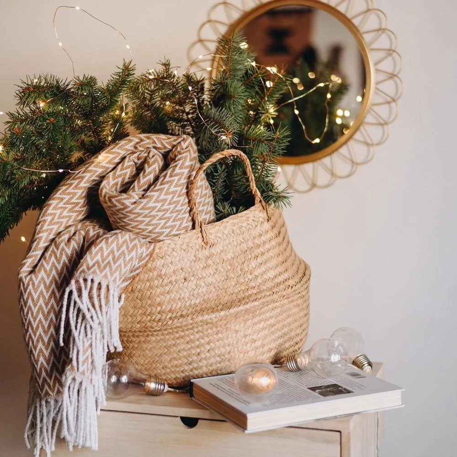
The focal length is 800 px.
Prompt: The woven basket at (218,296) — depth? Report lengths in metres.
Response: 1.32

Prompt: Looking at this photo, would you say pixel (64,358) is nearer to the camera than pixel (366,239)?
Response: yes

Prompt: Can you tell if pixel (19,178) is more than 0.8 metres away from the camera?
Response: yes

Prompt: If I drew a straight line from pixel (64,358) to the woven basket at (218,296), how long would it be? Report lengths in metres.
Response: 0.26

